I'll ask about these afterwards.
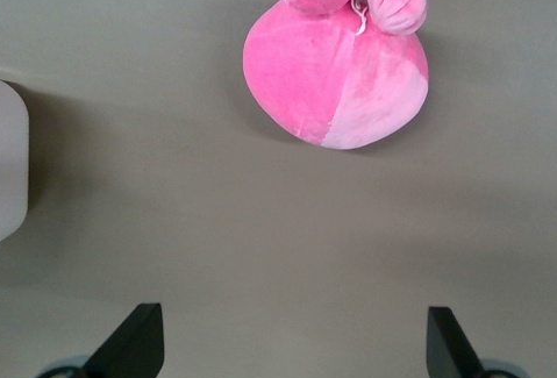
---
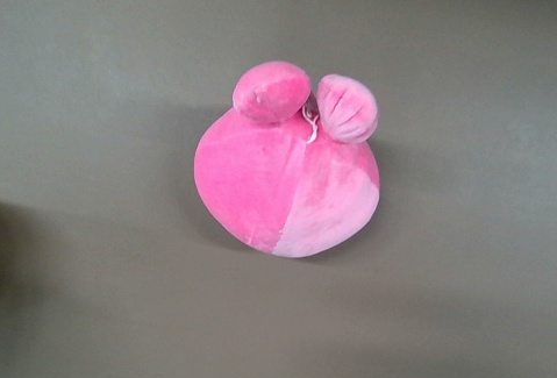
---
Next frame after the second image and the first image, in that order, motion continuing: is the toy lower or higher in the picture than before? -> Higher
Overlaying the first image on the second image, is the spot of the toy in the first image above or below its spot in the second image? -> Above
